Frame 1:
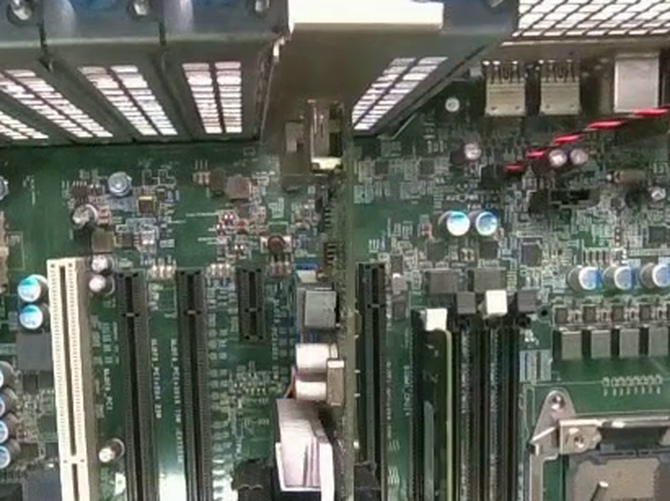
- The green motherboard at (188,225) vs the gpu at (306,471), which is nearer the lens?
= gpu
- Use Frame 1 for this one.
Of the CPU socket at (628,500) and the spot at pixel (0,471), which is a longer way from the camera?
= CPU socket at (628,500)
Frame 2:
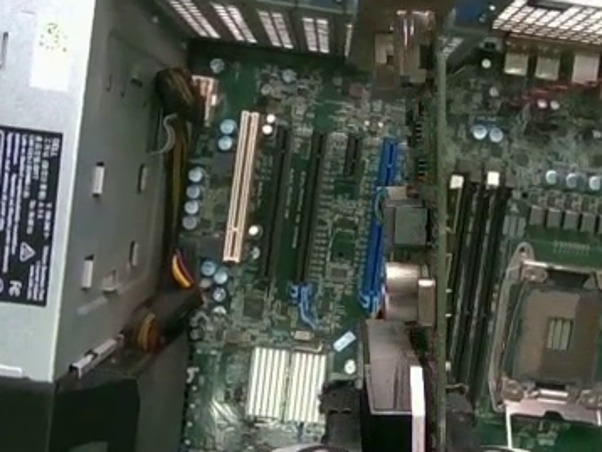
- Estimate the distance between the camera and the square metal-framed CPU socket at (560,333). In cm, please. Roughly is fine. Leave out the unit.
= 39
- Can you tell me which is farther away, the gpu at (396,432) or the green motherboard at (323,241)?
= green motherboard
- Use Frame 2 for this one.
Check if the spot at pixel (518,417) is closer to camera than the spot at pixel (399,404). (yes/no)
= No
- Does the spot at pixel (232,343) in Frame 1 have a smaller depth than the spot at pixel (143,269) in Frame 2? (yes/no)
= Yes
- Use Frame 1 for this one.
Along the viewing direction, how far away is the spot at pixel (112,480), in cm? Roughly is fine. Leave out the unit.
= 21
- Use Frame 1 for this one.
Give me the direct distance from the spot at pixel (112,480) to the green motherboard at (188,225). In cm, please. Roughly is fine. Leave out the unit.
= 9
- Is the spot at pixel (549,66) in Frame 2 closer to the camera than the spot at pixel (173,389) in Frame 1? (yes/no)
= No
